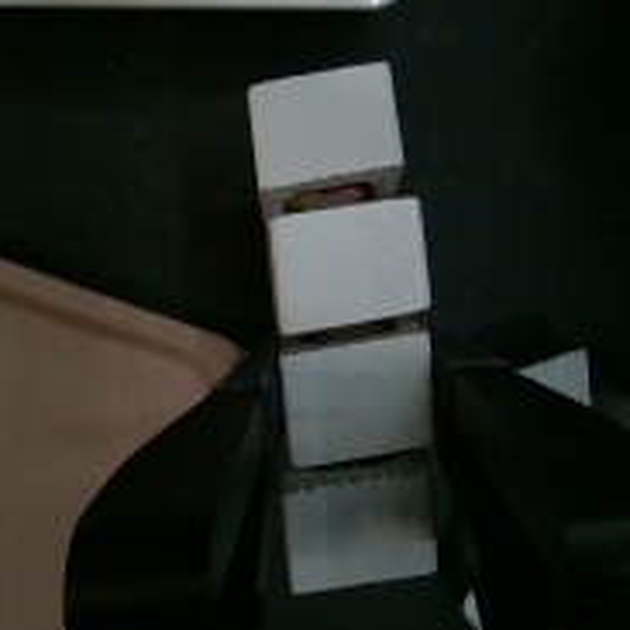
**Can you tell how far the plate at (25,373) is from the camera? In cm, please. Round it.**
about 17 centimeters

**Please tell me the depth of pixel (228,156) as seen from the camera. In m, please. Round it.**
about 0.18 meters

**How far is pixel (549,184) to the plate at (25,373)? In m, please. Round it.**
about 0.19 meters

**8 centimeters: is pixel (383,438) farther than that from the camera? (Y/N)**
Y

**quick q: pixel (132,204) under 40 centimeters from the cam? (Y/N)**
Y

